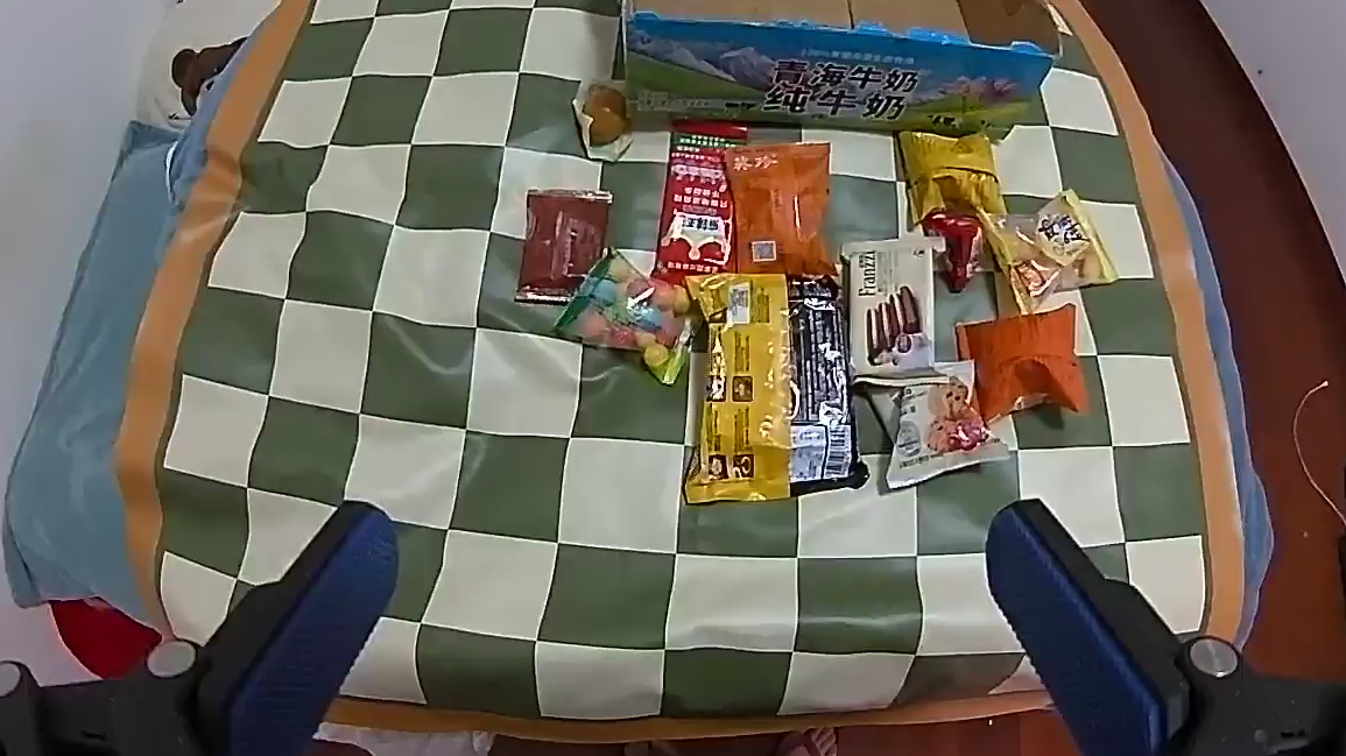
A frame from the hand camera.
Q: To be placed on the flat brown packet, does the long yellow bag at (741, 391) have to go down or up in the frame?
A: Up.
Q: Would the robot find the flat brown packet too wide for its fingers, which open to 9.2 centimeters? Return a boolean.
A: False
